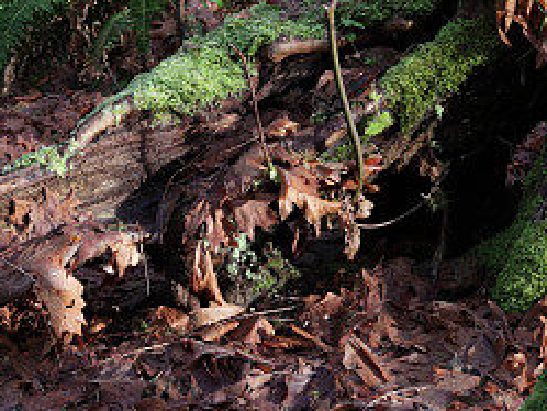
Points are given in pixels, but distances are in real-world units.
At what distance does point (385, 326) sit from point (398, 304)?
10.9 inches

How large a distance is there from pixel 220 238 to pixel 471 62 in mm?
1215

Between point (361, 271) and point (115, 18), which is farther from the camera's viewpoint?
point (115, 18)

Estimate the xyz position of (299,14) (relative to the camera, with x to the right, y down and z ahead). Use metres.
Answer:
(0.10, -0.77, 4.40)

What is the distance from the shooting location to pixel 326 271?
432cm

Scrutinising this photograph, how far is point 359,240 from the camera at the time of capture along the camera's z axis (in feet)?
13.3

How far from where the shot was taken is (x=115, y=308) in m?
4.06

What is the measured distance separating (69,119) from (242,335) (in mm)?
2645

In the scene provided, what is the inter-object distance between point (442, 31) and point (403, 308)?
108 cm

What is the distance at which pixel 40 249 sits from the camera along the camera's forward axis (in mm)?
3757

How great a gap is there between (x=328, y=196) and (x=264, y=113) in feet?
1.44

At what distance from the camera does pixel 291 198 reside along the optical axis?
378cm

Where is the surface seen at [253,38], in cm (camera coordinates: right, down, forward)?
(-8, -65, 423)

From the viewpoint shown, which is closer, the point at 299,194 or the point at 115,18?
the point at 299,194

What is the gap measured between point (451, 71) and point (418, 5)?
0.33 m

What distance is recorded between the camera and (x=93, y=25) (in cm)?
681

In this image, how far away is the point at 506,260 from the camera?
13.9 feet

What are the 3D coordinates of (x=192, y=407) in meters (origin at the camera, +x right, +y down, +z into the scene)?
(-0.26, 0.65, 3.47)

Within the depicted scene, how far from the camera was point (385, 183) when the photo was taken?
4322 mm

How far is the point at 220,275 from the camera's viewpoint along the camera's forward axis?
13.3 ft

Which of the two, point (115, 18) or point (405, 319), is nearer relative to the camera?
point (405, 319)
